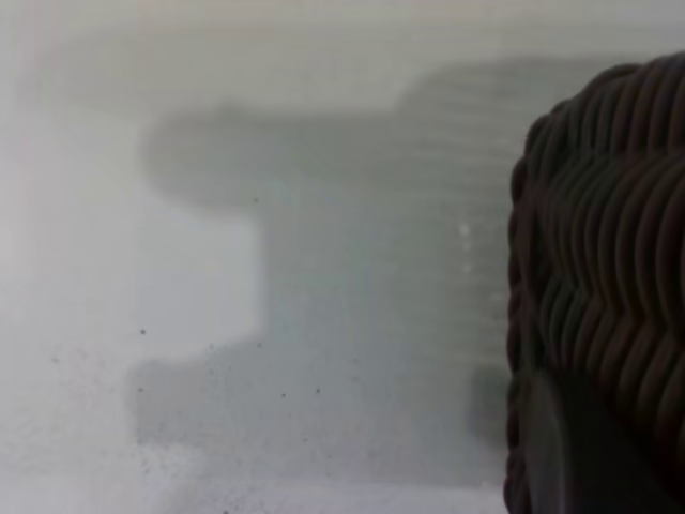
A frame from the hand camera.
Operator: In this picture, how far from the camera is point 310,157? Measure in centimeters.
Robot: 20.5
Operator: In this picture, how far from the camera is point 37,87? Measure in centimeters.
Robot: 19.4
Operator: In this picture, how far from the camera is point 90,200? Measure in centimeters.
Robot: 19.7
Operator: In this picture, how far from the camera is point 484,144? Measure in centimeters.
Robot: 21.2
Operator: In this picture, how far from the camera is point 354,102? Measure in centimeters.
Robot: 20.6
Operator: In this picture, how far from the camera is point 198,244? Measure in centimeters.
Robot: 20.2
